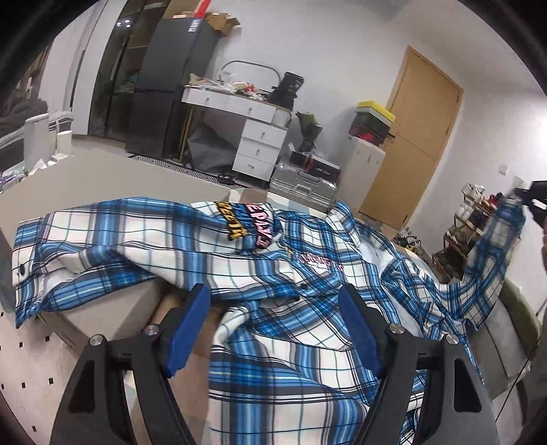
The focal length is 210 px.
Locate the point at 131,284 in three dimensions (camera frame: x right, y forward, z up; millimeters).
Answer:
(-118, 145, -42)

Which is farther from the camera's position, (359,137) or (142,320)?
(359,137)

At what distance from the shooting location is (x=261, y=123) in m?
1.345

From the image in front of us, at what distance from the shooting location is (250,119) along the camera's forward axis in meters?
1.338

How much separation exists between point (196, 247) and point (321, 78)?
184.6 cm

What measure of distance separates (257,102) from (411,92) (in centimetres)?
143.7

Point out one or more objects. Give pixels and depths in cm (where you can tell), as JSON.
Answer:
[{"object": "silver case", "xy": [302, 191], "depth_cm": 135.2}, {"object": "cluttered shelf", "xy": [471, 219]}, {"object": "wooden door", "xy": [417, 137], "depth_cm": 150.3}, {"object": "grey table", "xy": [85, 177]}, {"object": "dark fridge", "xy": [164, 96], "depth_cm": 126.2}]

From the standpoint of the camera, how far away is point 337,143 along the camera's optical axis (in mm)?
1671

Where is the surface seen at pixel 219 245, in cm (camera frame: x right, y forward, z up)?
(-6.1, 24.4, -1.4)

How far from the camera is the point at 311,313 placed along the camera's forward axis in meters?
0.233

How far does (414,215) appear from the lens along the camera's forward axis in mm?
1855

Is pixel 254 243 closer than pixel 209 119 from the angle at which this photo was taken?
Yes

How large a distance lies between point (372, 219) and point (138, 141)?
2.345 m

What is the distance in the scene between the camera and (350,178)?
141.1 centimetres

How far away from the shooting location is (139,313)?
14.0cm

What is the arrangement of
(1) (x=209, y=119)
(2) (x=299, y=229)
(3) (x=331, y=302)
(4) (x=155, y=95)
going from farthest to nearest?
(1) (x=209, y=119), (4) (x=155, y=95), (2) (x=299, y=229), (3) (x=331, y=302)

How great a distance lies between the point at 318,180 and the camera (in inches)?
51.42

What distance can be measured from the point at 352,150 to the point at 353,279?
1.298 meters
